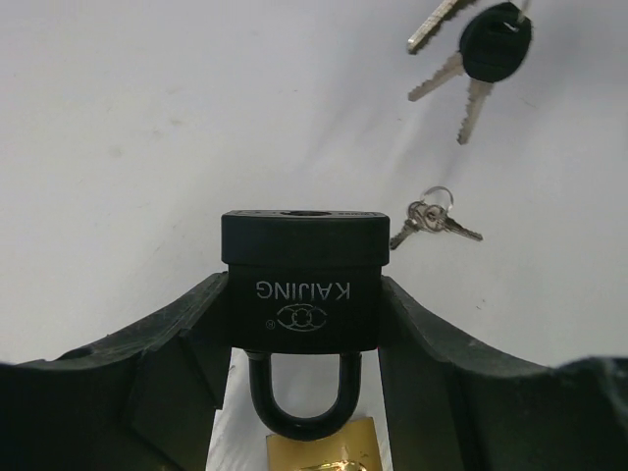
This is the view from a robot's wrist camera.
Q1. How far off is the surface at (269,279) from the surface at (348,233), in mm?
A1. 29

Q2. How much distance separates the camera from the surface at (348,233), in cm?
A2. 12.1

